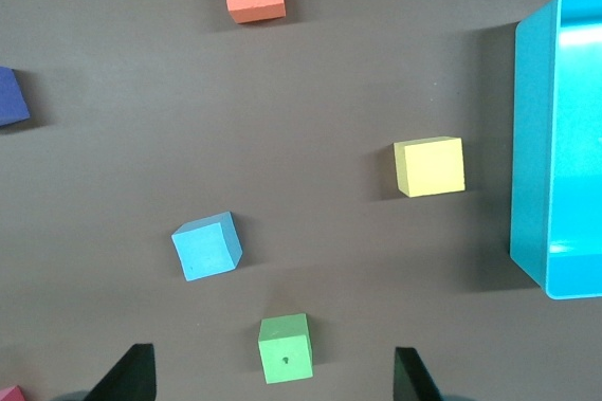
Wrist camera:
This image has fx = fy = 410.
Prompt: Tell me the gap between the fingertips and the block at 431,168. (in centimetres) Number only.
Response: 35

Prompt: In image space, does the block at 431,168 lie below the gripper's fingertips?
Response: nope

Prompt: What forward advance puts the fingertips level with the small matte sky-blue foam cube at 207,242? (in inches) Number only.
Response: 12

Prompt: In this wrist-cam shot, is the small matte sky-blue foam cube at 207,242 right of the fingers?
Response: nope

